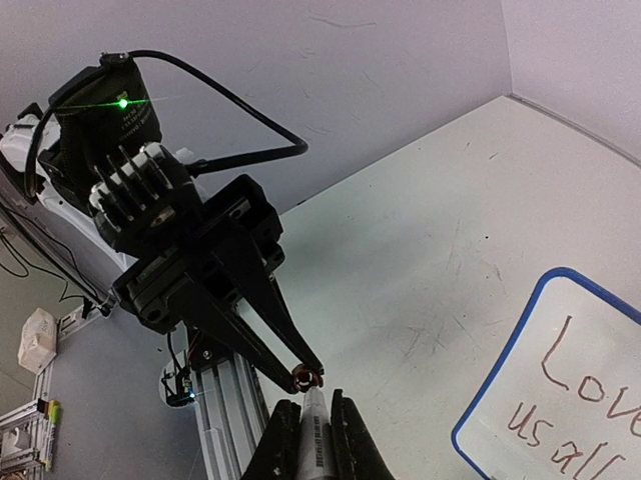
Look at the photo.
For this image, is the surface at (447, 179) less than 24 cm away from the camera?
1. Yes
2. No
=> 2
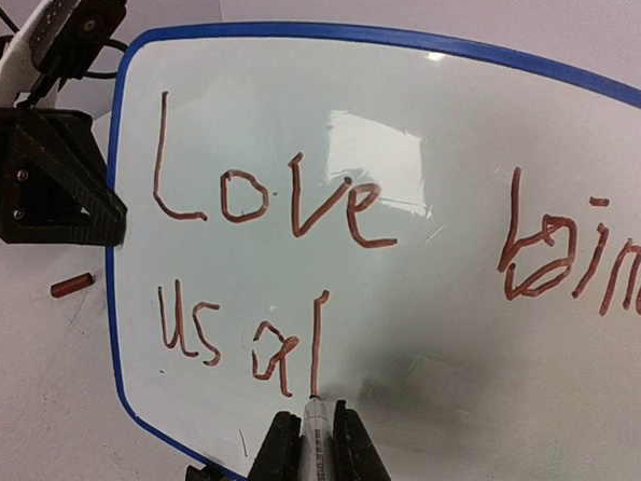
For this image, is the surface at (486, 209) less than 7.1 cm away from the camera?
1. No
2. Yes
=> 1
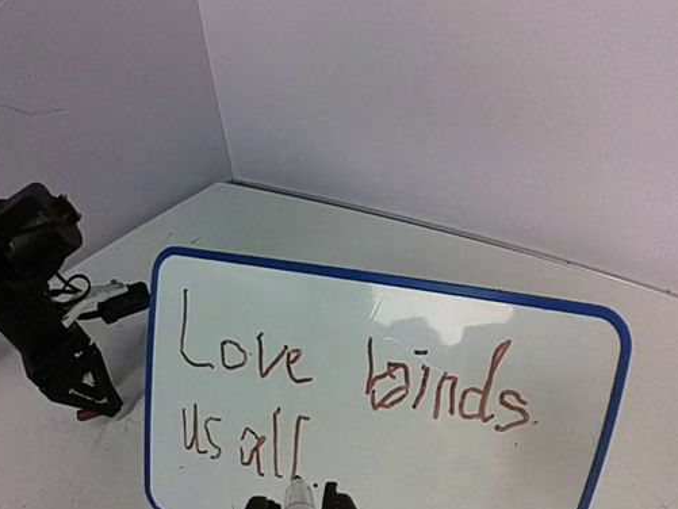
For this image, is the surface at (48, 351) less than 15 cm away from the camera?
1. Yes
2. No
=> 2
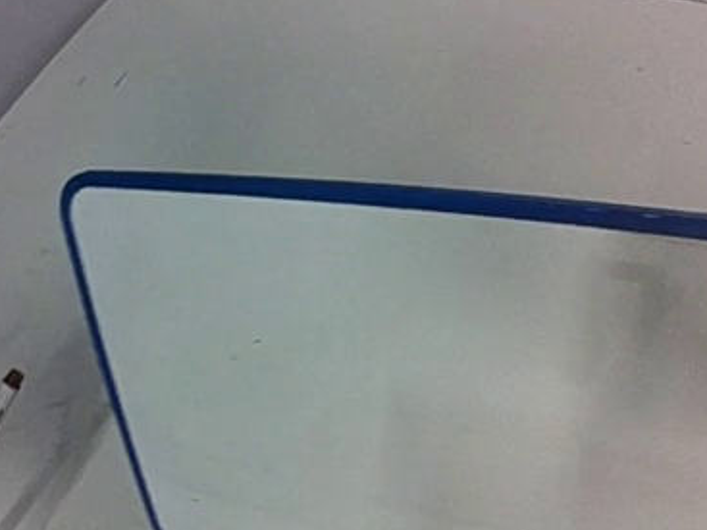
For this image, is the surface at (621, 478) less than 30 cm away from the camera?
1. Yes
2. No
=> 1
